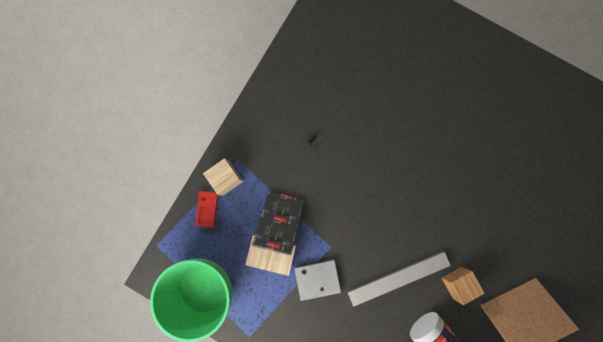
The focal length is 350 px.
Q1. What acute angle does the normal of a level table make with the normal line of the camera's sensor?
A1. 5°

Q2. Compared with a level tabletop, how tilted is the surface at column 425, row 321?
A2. 90°

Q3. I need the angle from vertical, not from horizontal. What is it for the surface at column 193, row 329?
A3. 8°

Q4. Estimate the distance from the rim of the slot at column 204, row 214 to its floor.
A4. 0.4 cm

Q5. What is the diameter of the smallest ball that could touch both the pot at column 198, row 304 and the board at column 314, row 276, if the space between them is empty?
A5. 12.2 cm

